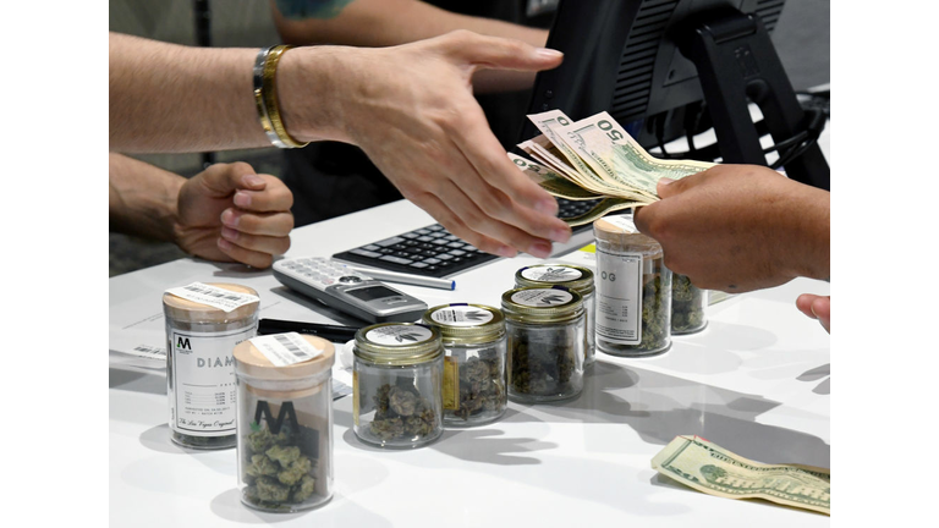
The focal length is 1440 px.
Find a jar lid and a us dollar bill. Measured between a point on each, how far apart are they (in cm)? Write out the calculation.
Jar lid: at (286, 373), depth ≈ 87.6 cm
Us dollar bill: at (743, 476), depth ≈ 93.0 cm
Gap in the image plane ≈ 29.8 cm
Depth gap = 93.0 − 87.6 = 5.4 cm
Distance = √(gap in the image plane² + depth gap²) = √(29.8² + 5.4²) = 30.3 cm
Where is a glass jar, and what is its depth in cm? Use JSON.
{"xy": [285, 422], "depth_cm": 88.3}
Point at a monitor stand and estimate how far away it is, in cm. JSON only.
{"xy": [745, 82], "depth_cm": 138.2}
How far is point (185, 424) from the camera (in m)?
0.971
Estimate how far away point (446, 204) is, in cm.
105.9
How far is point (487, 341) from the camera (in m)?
0.999
